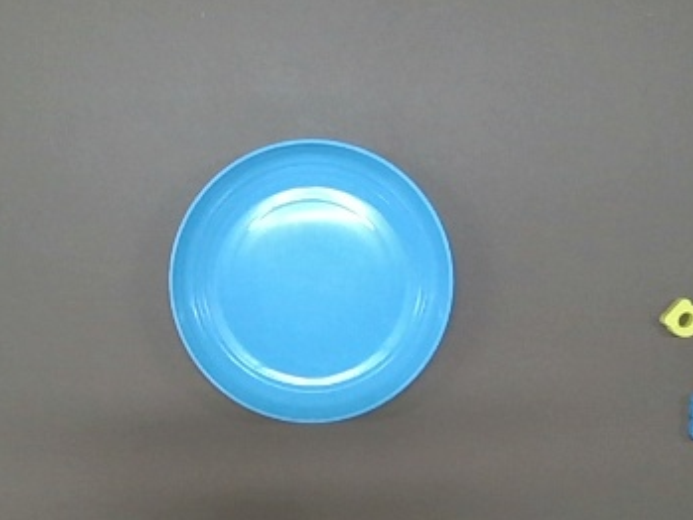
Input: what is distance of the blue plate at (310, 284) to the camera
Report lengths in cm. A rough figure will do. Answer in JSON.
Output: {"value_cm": 56}
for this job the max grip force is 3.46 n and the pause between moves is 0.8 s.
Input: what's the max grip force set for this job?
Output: 3.46 n
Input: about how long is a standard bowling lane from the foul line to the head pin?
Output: it's about 60 feet, or roughly 18 metres.
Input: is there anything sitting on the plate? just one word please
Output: no
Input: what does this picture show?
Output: a shiny blue plate on a plain grey-brown surface, with a small yellow piece and a bit of something blue at the right edge.
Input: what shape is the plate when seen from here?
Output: the plate is round.
